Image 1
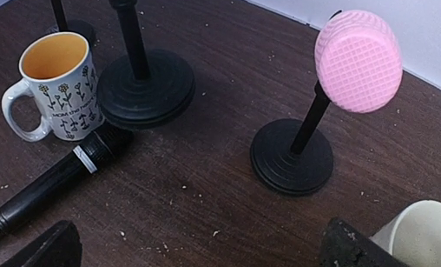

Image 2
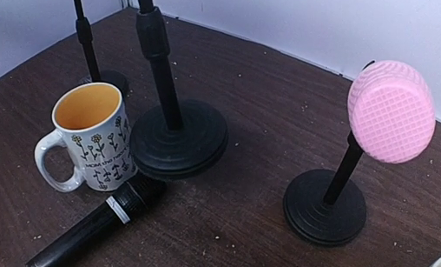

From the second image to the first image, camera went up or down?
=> Down.
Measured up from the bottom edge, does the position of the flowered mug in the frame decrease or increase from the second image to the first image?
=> Increase.
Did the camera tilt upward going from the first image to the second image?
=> Yes.
